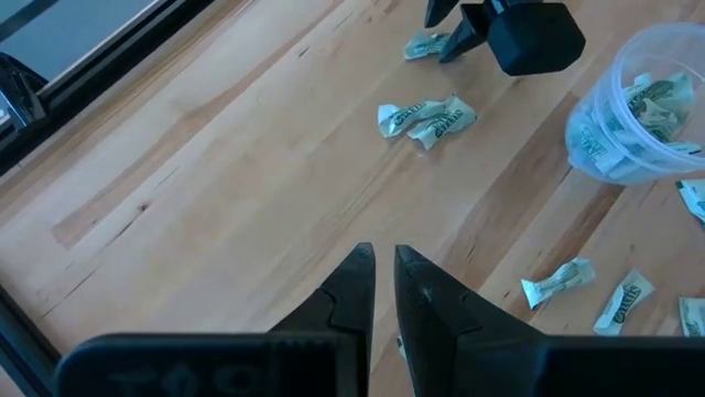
> depth of the spot at pixel 53,218
Answer in cm.
roughly 29.4cm
> What's the distance to the spot at pixel 466,154 from the camera position (cm)?
roughly 31.2cm
> the spot at pixel 434,304 or the spot at pixel 654,313 nearer to camera
the spot at pixel 434,304
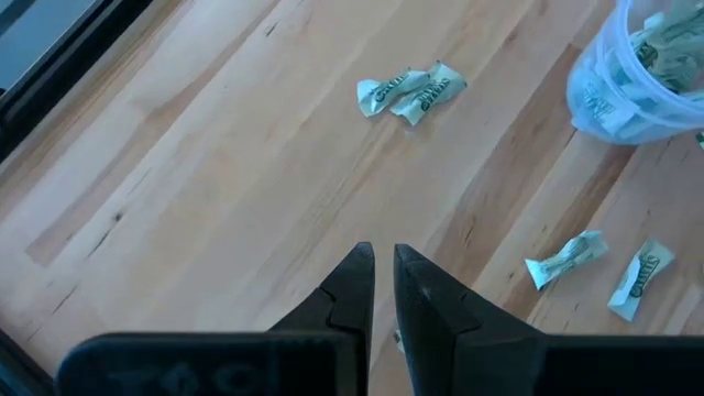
> depth of the spot at pixel 54,244
Answer in cm.
roughly 27.8cm
> What's the distance to the spot at pixel 425,196 from the camera position (cm)?
roughly 27.3cm
